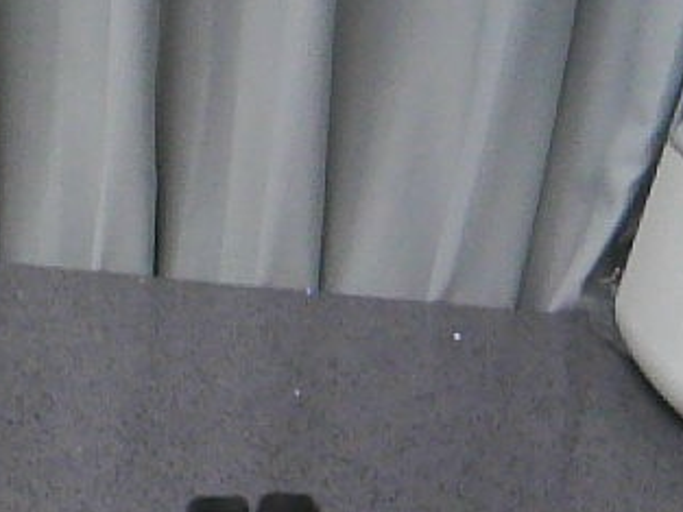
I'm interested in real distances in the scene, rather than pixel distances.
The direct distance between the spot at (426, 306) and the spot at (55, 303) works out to 0.279 m.
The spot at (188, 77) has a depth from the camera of 0.773 m.
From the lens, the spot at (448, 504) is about 0.608 m away.
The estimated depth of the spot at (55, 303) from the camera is 0.763 m.
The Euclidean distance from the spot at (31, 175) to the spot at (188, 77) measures 0.142 m.
